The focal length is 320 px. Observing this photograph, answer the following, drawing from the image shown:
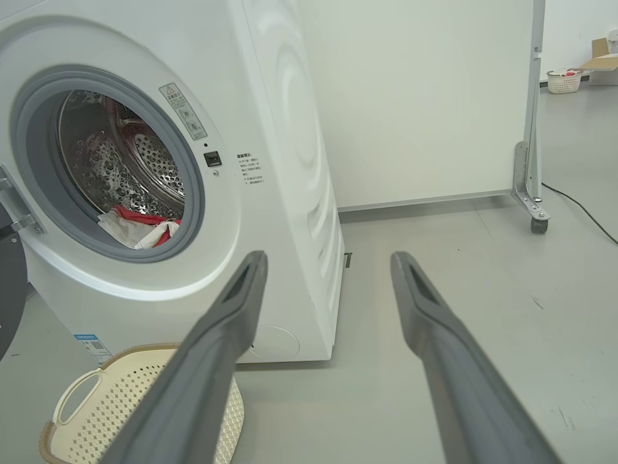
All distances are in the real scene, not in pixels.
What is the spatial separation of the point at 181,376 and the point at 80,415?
65.9 cm

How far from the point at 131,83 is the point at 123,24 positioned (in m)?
0.075

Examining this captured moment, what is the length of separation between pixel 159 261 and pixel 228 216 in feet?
0.587

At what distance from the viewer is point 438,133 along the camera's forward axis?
96.2 centimetres

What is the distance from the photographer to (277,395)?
616 millimetres

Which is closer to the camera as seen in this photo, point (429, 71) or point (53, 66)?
point (53, 66)

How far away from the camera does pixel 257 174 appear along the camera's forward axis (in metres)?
0.469

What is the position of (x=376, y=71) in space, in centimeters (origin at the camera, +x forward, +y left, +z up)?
(91.4, -19.0, 44.8)

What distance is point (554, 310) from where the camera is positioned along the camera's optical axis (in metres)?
0.645

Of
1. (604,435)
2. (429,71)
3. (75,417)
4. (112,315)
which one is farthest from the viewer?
(429,71)

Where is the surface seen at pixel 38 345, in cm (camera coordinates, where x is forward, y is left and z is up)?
(93.9, 83.2, -34.9)

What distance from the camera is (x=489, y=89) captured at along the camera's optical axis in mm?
894

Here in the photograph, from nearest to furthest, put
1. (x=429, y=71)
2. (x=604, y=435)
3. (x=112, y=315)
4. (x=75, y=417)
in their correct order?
(x=604, y=435) → (x=75, y=417) → (x=112, y=315) → (x=429, y=71)

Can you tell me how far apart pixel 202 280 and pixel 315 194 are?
0.944 ft

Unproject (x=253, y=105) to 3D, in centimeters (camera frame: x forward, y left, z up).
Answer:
(42.9, 7.2, 16.5)

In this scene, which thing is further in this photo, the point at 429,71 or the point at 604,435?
the point at 429,71

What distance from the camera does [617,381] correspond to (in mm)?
483

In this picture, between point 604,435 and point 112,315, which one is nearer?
point 604,435

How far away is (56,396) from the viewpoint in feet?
2.394

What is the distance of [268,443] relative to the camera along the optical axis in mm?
530

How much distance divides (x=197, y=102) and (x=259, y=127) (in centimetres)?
9.3

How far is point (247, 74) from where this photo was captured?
1.361 feet

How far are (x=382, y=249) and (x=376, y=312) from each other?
0.298 meters
